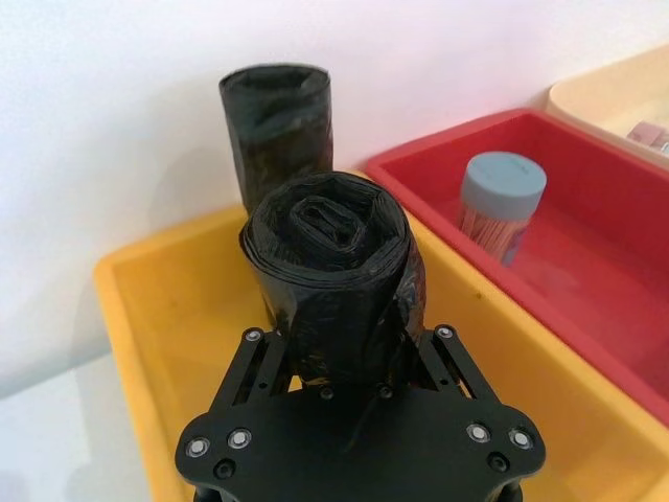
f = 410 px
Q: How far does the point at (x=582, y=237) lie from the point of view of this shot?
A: It's about 34.1 cm away.
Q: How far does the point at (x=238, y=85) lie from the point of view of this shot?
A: It's about 17.6 cm away.
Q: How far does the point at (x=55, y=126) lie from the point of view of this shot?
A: It's about 18.6 cm away.
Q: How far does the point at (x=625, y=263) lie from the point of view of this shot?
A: It's about 31.9 cm away.
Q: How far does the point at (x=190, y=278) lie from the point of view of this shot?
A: It's about 25.9 cm away.
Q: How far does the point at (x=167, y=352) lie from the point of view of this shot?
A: It's about 25.8 cm away.
